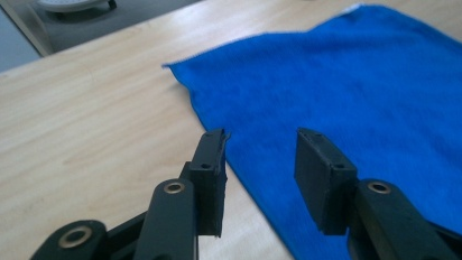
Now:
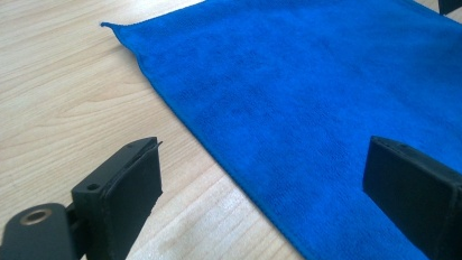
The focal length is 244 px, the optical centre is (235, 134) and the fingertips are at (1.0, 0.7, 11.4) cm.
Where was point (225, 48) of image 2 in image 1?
[264, 87]
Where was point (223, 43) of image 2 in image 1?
[263, 81]
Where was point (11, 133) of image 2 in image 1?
[103, 194]
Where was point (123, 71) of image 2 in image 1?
[178, 108]
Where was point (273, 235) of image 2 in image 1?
out of view
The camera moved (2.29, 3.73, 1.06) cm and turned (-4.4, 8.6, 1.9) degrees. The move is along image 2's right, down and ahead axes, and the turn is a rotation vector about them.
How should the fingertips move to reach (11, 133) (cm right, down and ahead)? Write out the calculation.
Match in image 1: (103, 194)
Lens distortion: small
With the camera's turn undone = (103, 194) rotated by (4.4, -8.6, -1.9) degrees = (56, 185)
Disparity in y = 185 - 133 = 52 px
Pixels from centre = 185 - 134 = 51 px
Depth = (focal length × move down - pixels from centre × move ahead) / disparity = (244 × 3.73 - 51 × 1.06) / 52 = (910.12 - 54.06) / 52 = 856.06 / 52 = 16.5 cm
Right of the camera ≈ -15.3 cm
Down from the camera ≈ 0.0 cm
From the fingertips = (right, down, depth) - fingertips = (-15.3, 0.0, 16.5) - (1.0, 0.7, 11.4) = (-16.3, -0.7, 5.1) cm
Between the fingers? no
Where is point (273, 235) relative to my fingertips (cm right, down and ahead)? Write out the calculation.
Match in image 1: out of view, so can't triangulate
Depth by eye ≈ 14.0 cm
Right of the camera = (x - centre x) × depth / focal length = (273 - 235) × 14.0 / 244 = 2.2 cm
Down from the camera = (y - centre y) × depth / focal length = (235 - 134) × 14.0 / 244 = 5.8 cm
From the fingertips = (right, down, depth) - fingertips = (2.2, 5.8, 14.0) - (1.0, 0.7, 11.4) = (1.2, 5.1, 2.6) cm
Between the fingers? no
